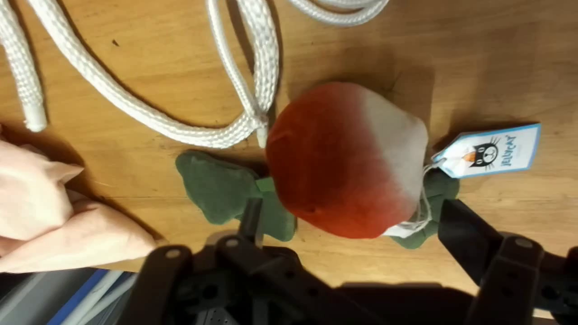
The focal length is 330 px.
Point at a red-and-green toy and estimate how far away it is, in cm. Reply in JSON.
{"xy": [347, 167], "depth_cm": 14.6}
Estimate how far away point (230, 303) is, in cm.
11.5
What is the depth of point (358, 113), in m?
0.148
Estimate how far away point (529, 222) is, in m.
0.227
